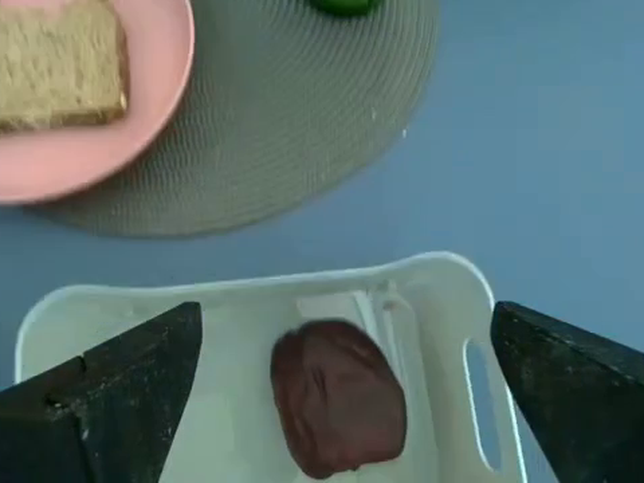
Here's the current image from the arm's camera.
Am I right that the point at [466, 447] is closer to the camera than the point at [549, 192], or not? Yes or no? yes
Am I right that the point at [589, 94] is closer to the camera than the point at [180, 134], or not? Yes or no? no
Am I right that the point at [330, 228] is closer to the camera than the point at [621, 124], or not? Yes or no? yes
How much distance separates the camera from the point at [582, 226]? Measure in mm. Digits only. 288
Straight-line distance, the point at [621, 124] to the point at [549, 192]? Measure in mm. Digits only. 81
